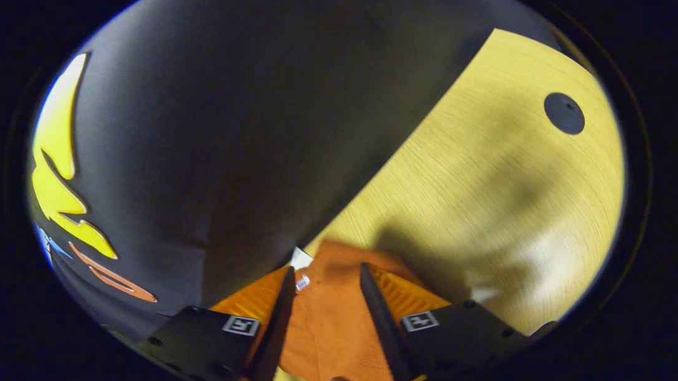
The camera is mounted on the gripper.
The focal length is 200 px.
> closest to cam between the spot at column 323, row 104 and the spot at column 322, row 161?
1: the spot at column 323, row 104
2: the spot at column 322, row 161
1
